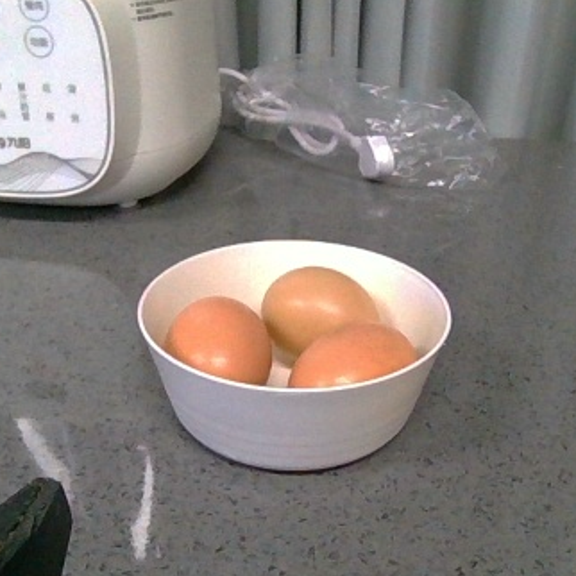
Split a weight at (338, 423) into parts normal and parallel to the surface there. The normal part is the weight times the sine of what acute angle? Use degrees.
15
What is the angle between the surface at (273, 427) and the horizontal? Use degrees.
75
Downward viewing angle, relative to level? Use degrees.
27
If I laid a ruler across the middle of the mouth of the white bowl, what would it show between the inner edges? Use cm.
11
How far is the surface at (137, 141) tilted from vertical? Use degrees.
7
